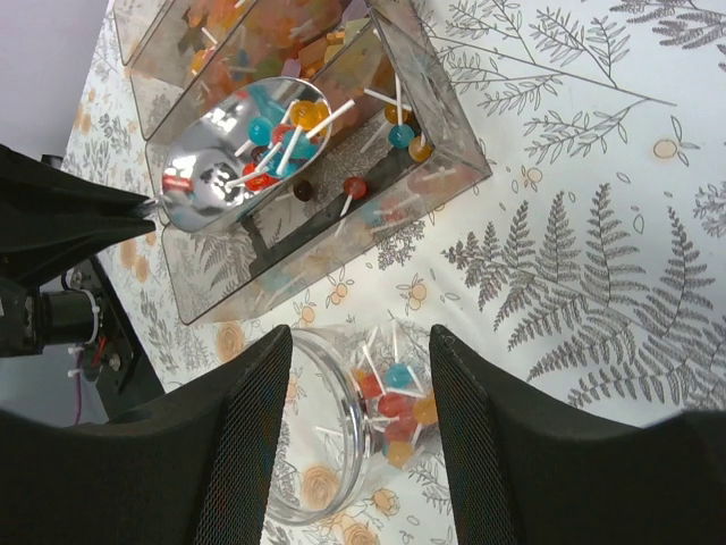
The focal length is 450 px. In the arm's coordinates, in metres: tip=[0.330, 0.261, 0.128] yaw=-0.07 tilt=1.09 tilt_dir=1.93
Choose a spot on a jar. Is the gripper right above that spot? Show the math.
Jar: pixel (359, 420)
Where the gripper would land: (493, 325)
Offset right in the image: about -0.019 m
Offset up in the image: about -0.036 m
Image right, in the arm's axes = (cos(yaw), sin(yaw)) = (cos(-0.07), sin(-0.07)) = (0.998, -0.070)
Image up, in the arm's axes = (-sin(yaw), cos(yaw)) = (0.070, 0.998)
Move = offset right * image right + offset up * image up = -0.019 * (0.998, -0.070) + (-0.036) * (0.070, 0.998) = (-0.021, -0.035) m
Goal = tip + move = (0.330, 0.261) + (-0.021, -0.035) = (0.309, 0.226) m
Length of the move = sqrt((-0.021)^2 + (-0.035)^2) = 0.041 m
Lined up (within 0.02 m)? 0.041 >= 0.02, so no
